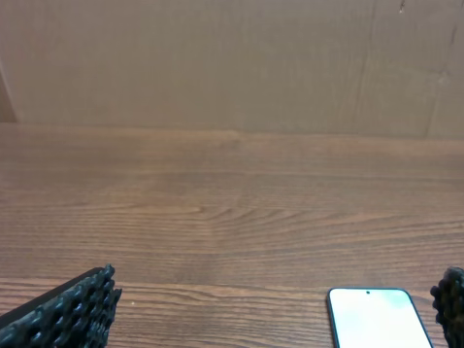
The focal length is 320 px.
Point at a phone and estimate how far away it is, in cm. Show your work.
Location: (374, 314)
Edge pixels: (331, 317), (418, 317)
Span in pixels = 418 − 331 = 87 px
True span ≈ 7.6 cm
Depth = focal length × true span / span in pixels = 320 × 7.6 / 87 = 28.0 cm
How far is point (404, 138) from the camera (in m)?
0.61
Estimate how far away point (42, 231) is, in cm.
36.0
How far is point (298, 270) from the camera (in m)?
0.32
